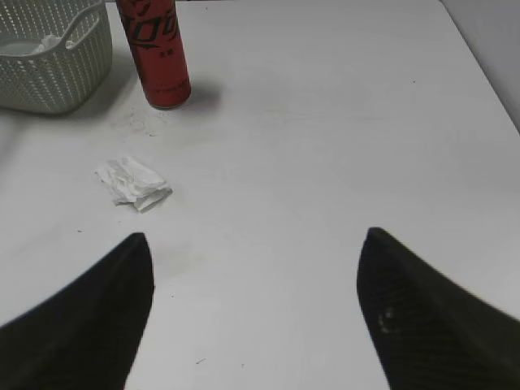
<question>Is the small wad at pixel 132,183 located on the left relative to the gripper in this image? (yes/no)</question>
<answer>yes</answer>
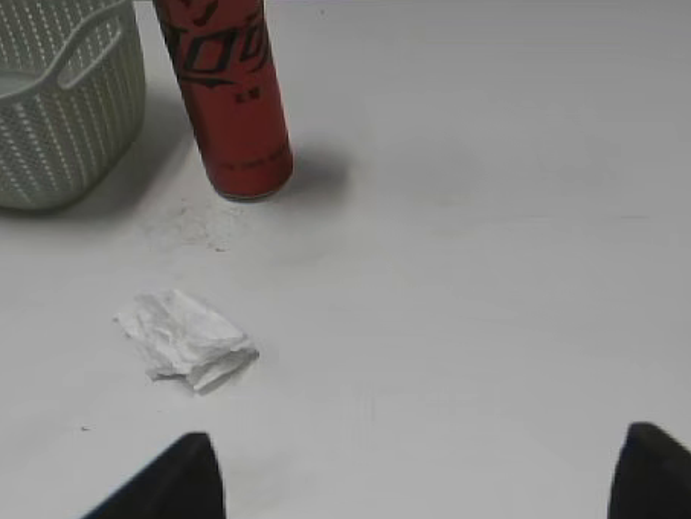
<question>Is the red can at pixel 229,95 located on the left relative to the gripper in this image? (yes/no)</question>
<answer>yes</answer>
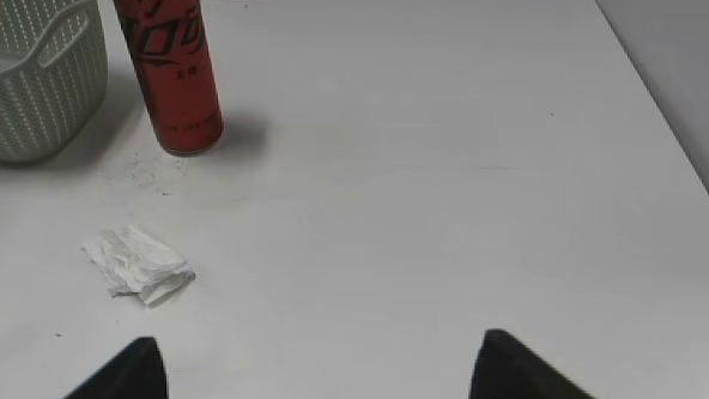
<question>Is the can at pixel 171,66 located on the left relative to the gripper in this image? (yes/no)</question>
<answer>yes</answer>
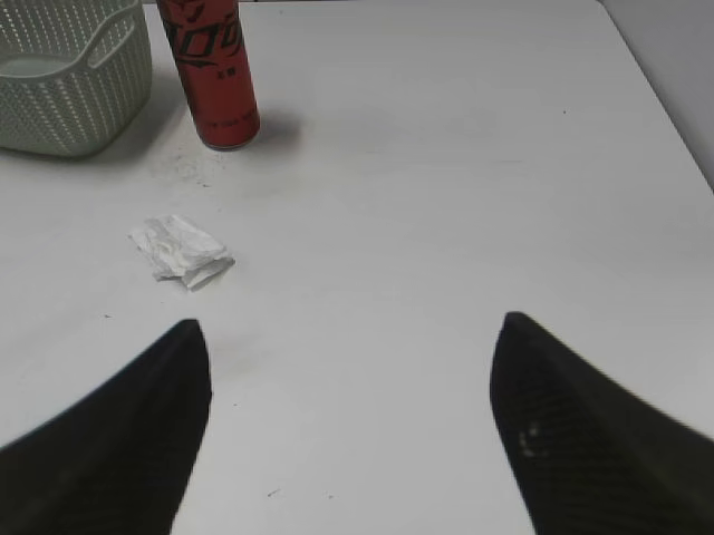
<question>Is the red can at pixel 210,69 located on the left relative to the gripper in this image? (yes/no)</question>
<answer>yes</answer>
